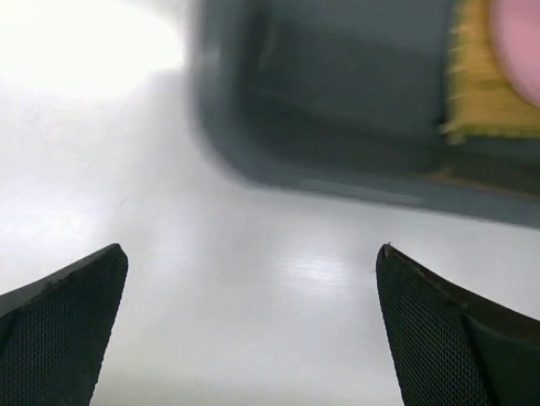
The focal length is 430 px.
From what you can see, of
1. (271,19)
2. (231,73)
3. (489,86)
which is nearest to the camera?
(231,73)

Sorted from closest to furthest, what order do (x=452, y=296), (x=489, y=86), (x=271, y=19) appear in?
1. (x=452, y=296)
2. (x=271, y=19)
3. (x=489, y=86)

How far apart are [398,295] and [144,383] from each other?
39.8 centimetres

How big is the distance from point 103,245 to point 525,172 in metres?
0.39

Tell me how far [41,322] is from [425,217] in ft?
1.28

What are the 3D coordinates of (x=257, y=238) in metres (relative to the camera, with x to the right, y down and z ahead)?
(-0.012, 0.034, 0.410)

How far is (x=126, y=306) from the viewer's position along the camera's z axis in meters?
0.41

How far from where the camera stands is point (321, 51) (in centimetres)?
35.4

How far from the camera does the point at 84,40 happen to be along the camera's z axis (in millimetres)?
332

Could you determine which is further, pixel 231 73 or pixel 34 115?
pixel 34 115

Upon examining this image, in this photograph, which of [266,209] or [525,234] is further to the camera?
[525,234]

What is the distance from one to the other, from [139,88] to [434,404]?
0.32 metres

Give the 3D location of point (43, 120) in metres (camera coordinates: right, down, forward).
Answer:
(-0.184, -0.067, 0.347)

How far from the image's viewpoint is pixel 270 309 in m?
0.44

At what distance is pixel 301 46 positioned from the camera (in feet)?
1.15

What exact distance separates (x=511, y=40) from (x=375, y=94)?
0.12 m

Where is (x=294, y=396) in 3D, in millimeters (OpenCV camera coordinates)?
(27, 215, 481)

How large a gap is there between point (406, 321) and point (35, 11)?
34.4 centimetres

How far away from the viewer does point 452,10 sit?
35.6 centimetres

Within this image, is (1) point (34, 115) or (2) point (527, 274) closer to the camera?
(1) point (34, 115)

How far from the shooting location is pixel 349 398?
49.3 centimetres

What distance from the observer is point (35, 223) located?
0.37 meters

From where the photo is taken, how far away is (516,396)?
65 mm
